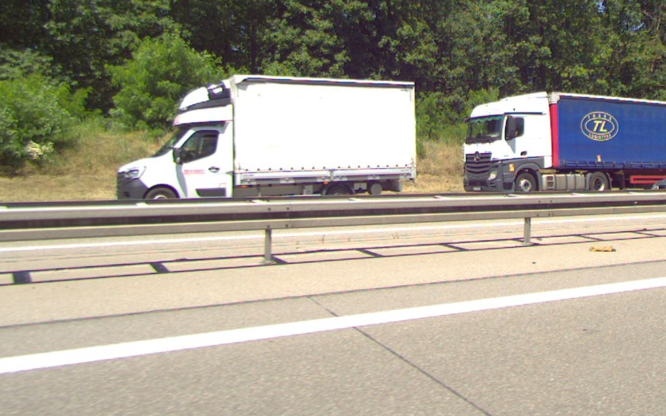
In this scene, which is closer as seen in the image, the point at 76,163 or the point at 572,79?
the point at 76,163

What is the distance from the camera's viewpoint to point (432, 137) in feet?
59.4

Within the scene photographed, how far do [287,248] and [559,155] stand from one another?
17911mm

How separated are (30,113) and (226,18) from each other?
70.8 ft

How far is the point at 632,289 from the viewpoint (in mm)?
6251

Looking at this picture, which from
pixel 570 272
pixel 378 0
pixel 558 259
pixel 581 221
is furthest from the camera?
pixel 378 0

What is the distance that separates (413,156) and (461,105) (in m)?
2.13

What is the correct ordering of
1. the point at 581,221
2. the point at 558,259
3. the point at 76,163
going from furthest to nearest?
the point at 76,163 → the point at 581,221 → the point at 558,259

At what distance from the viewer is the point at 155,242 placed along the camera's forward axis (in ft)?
32.0

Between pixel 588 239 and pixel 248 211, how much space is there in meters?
4.94

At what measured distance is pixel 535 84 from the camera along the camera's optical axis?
51977mm

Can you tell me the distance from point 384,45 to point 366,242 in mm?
37365

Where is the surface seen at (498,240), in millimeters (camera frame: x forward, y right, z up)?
(9394, 2434, -470)

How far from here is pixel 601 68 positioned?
50788 millimetres

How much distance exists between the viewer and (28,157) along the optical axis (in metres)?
26.3

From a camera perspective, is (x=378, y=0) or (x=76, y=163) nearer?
(x=76, y=163)

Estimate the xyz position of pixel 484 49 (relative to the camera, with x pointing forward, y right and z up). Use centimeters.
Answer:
(4722, 1144, 1150)

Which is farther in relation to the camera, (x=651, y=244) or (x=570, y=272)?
(x=651, y=244)

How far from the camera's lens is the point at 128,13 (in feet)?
129

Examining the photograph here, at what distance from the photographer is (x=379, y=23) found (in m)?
42.2

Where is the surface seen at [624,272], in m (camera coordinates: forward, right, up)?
(7.02, 3.29, -0.72)

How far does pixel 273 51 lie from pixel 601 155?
84.5 ft

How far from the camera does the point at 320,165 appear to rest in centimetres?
1692
